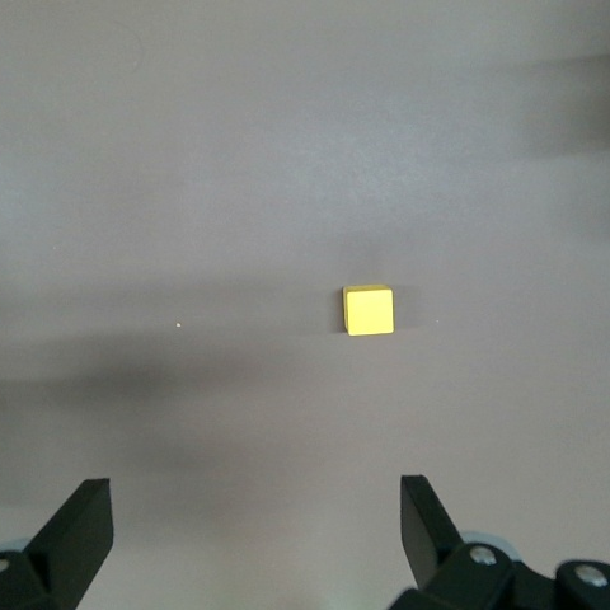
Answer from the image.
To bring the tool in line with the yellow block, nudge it right.
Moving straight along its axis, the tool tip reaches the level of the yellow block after 383 millimeters.
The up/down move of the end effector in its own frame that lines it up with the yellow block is 18 millimeters up.
